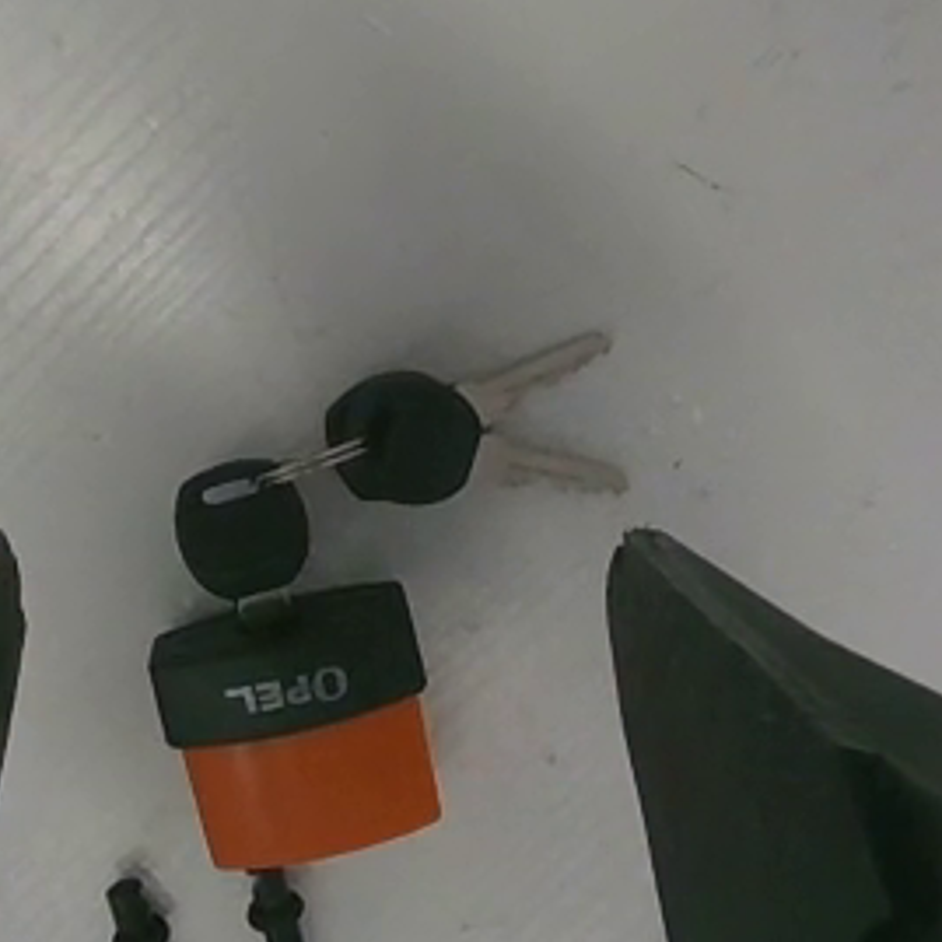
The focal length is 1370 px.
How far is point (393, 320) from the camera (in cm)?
24.5
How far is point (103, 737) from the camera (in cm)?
25.0
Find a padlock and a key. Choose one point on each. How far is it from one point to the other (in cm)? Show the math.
Padlock: pixel (292, 702), depth ≈ 22.7 cm
Key: pixel (243, 537), depth ≈ 23.3 cm
Difference across the image ≈ 2.8 cm
Depth difference = 23.3 - 22.7 = 0.6 cm
Distance = sqrt(difference across the image^2 + depth difference^2) = sqrt(2.8^2 + 0.6^2) = 2.9 cm
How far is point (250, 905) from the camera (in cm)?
24.7
